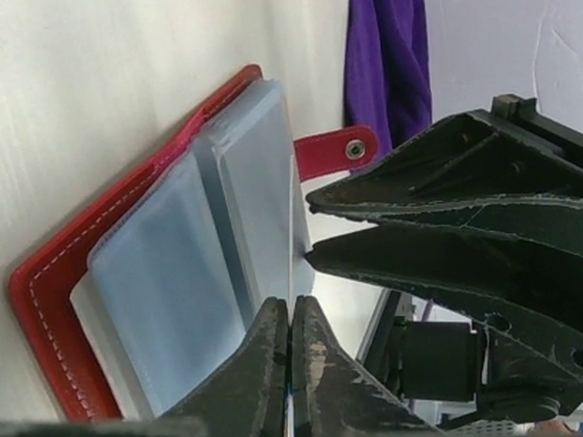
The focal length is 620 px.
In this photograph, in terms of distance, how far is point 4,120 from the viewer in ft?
0.431

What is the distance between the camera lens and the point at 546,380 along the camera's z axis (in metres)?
0.414

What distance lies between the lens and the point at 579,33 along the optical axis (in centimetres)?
64.5

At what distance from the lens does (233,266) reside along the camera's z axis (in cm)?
20.7

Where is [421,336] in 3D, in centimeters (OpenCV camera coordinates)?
(10.0, 9.1, 47.0)

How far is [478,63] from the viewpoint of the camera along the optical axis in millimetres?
686

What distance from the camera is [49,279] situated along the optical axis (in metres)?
0.135

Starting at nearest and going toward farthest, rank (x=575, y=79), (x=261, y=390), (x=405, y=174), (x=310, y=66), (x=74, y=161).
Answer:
(x=261, y=390)
(x=74, y=161)
(x=405, y=174)
(x=310, y=66)
(x=575, y=79)

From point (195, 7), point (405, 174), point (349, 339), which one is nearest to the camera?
point (195, 7)

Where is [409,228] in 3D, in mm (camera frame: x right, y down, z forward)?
(51, 4, 266)

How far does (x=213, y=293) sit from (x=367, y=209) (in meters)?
0.069

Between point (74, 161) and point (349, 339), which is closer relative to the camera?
point (74, 161)

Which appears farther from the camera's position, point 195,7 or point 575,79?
point 575,79

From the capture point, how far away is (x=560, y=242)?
0.207m

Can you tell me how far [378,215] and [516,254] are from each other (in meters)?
0.064

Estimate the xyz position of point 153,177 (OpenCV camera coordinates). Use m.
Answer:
(-0.039, -0.011, 0.173)

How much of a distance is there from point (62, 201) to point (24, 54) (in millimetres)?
34

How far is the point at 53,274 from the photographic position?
0.446ft

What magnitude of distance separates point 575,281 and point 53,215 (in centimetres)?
18.7

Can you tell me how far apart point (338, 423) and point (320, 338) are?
37mm

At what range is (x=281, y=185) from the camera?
0.771 feet

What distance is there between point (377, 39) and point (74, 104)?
34.9 centimetres

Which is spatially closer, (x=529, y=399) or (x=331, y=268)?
(x=331, y=268)
